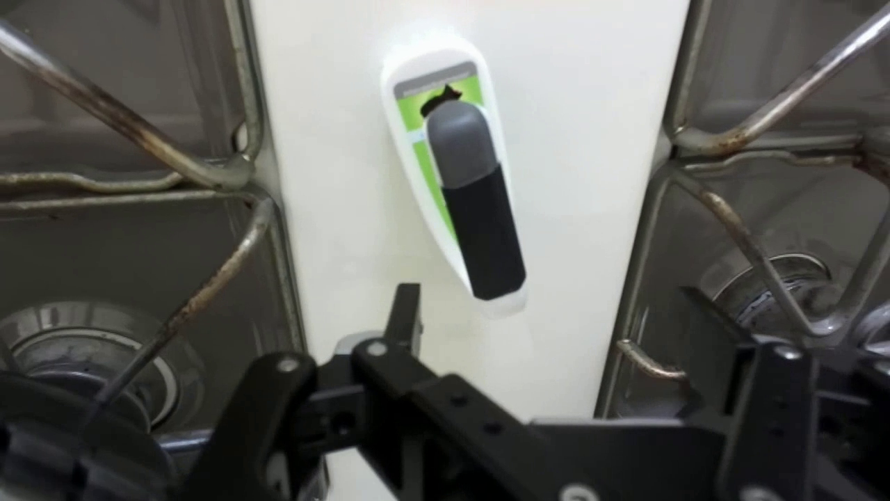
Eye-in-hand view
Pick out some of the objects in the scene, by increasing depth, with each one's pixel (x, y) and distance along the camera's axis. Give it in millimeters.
- black gray plastic handle: [459, 140], 147 mm
- metal stove grate: [192, 177], 168 mm
- stove burner: [78, 347], 242 mm
- metal stove grate: [713, 155], 245 mm
- stove burner: [746, 298], 298 mm

